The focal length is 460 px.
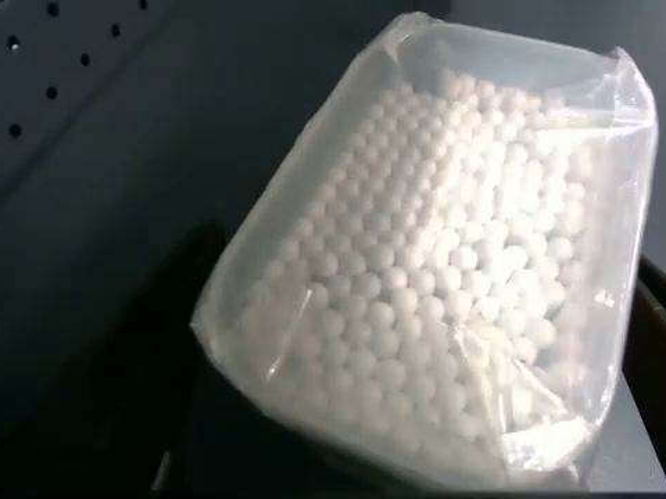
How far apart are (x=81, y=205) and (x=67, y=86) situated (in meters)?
0.053

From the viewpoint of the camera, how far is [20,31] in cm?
18.4

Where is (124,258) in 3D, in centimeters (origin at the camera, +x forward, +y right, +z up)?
(18.0, -7.9, -0.4)

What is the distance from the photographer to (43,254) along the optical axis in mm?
185

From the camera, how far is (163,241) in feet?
0.593

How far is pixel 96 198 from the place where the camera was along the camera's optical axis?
0.197m

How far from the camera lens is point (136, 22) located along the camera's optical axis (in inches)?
8.98

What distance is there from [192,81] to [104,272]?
10.8cm

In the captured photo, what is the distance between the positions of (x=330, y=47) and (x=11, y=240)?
163 millimetres

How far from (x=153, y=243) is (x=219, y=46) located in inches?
4.84

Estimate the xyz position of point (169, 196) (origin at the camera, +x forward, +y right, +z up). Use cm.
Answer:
(19.2, -6.6, 2.2)

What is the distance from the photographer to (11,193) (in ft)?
0.629

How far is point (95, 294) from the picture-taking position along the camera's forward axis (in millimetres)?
174

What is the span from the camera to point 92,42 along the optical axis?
0.690 ft

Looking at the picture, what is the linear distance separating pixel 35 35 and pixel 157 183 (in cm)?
7.2

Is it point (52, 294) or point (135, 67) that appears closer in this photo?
point (52, 294)

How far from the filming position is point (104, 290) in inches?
6.87

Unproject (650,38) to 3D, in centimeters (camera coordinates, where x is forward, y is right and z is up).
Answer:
(19.2, 14.1, 9.5)

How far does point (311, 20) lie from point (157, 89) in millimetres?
88

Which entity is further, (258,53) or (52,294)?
(258,53)
